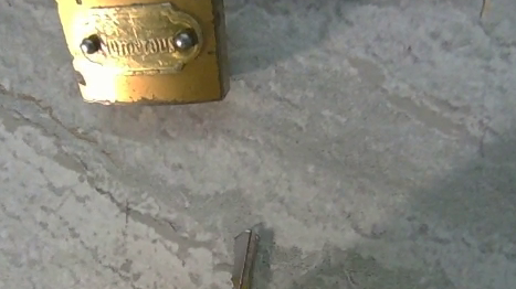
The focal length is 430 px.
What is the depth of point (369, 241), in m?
0.089
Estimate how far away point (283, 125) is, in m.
0.090
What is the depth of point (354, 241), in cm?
8.9
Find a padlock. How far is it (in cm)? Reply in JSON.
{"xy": [141, 13], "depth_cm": 7.4}
